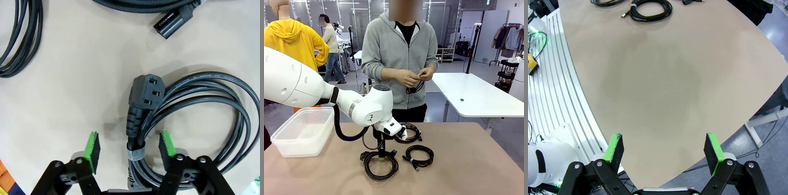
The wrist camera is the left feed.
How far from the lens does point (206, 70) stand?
12.2cm

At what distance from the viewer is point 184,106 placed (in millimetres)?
129

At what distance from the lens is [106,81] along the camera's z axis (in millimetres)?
134

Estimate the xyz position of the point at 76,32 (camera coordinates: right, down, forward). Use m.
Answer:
(-0.047, -0.060, 0.115)

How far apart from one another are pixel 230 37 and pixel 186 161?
0.381 ft

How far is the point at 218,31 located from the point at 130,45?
0.269ft

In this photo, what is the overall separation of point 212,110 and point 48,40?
18.0 centimetres

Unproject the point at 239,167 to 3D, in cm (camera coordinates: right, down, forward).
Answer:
(18.6, 11.4, 18.1)

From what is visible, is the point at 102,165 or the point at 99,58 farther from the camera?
the point at 102,165

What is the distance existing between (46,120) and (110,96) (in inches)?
3.58

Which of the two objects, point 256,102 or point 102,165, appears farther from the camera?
point 102,165

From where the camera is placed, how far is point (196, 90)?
4.83 inches

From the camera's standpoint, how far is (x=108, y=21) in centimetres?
11.0

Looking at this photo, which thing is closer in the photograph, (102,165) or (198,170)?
(198,170)

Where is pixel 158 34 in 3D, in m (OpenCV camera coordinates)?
(0.024, -0.055, 0.113)

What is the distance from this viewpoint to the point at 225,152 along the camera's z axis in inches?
6.24

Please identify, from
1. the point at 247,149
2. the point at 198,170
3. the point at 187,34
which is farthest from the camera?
the point at 247,149

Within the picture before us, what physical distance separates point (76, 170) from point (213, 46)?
0.15 metres

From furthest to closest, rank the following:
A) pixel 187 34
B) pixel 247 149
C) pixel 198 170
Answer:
pixel 247 149, pixel 187 34, pixel 198 170

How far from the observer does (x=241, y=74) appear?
0.12 m

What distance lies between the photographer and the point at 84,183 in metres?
0.08

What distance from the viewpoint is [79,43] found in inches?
4.71

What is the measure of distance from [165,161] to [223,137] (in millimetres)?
97
